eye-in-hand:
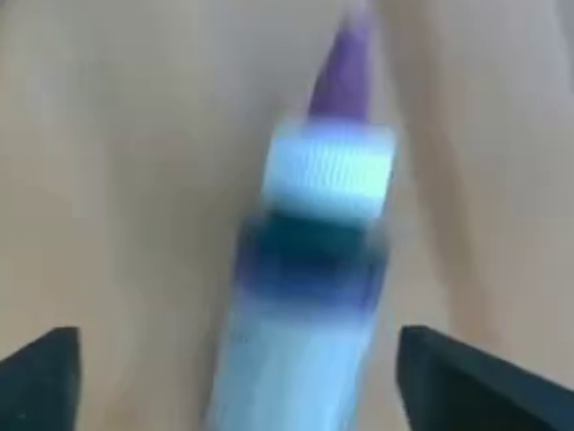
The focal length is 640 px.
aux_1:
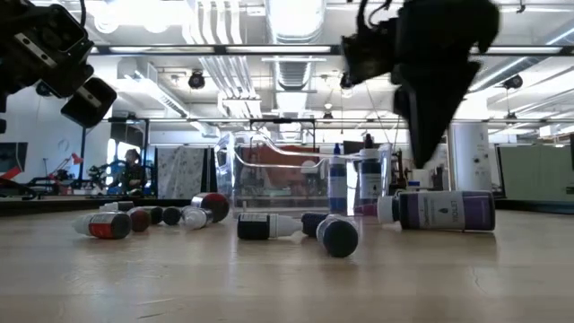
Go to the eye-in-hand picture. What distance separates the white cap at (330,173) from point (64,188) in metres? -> 0.068 m.
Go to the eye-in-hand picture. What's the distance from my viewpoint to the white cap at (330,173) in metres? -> 0.135 m.
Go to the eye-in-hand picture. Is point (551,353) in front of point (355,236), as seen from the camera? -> No.
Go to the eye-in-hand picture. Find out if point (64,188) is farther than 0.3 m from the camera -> No.
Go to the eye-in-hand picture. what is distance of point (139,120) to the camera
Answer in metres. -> 0.155 m.
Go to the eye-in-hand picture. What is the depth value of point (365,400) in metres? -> 0.175 m.
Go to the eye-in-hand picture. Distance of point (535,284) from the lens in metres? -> 0.175 m.
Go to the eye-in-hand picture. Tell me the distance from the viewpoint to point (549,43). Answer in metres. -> 0.166 m.
